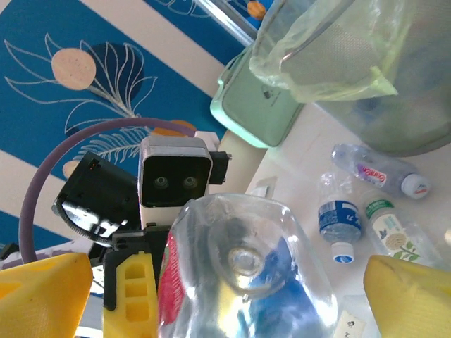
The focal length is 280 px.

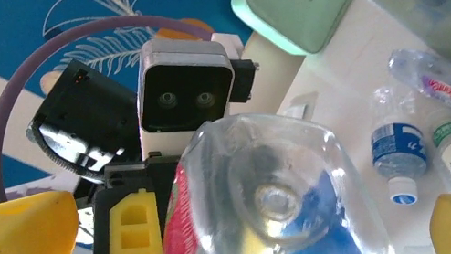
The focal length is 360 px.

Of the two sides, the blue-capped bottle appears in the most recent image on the right.
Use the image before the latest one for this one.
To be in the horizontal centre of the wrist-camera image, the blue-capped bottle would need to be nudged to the left.
